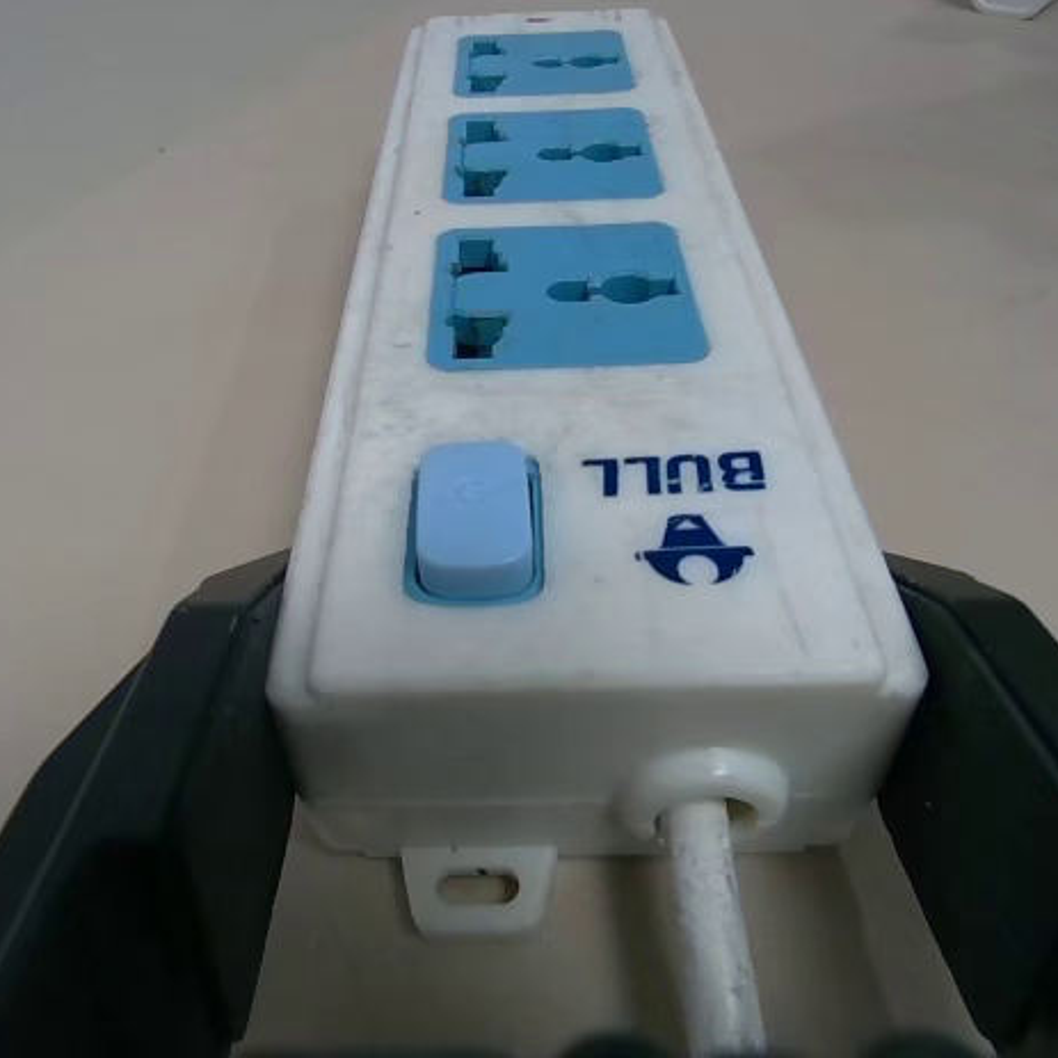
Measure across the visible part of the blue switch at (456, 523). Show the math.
Real span ~ 1.2 cm
Edge pixels: (407, 523), (540, 523)
Span in the image = 540 - 407 = 133 px
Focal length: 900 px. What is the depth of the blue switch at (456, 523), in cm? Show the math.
Depth = focal length * real span / span in the image = 900 * 1.2 / 133 = 8.1 cm
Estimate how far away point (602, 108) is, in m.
0.149
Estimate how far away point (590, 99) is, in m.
0.152
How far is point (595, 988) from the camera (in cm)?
8.7
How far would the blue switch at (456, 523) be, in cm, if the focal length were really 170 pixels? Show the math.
Depth = focal length * real span / span in the image = 170 * 1.2 / 133 = 1.5 cm
